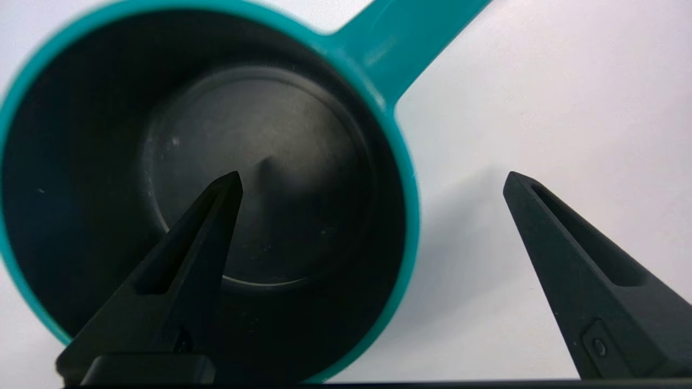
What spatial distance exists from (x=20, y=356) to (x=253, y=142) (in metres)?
0.198

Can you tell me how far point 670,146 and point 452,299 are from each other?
0.129 meters

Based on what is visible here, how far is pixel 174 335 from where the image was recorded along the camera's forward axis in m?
0.071

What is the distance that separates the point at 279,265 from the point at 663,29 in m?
0.207

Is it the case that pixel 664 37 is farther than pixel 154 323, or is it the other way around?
pixel 664 37

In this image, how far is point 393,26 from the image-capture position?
156 mm

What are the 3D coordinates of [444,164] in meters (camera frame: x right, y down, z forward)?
(0.050, -0.014, 0.172)

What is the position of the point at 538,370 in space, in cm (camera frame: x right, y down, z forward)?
(11.1, 10.2, 19.6)

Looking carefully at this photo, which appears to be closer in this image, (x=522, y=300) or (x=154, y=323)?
(x=154, y=323)

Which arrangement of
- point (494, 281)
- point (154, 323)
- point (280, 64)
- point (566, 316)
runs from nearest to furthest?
point (154, 323), point (566, 316), point (280, 64), point (494, 281)

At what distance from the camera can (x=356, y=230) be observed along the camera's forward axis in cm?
17.3

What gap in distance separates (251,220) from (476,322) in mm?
133

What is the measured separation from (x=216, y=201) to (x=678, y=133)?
0.211 metres

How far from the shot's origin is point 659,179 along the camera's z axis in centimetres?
17.1

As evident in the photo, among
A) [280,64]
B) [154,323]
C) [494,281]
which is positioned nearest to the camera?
[154,323]

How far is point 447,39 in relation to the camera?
15.8 centimetres

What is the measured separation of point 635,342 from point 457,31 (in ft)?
0.446

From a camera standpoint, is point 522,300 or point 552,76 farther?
point 522,300

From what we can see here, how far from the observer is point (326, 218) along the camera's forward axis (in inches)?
6.83

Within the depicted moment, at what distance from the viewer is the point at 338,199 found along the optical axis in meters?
0.171

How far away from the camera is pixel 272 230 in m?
0.172

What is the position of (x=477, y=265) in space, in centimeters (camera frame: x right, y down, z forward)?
(7.1, 3.9, 18.4)

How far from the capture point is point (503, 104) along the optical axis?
0.165 m
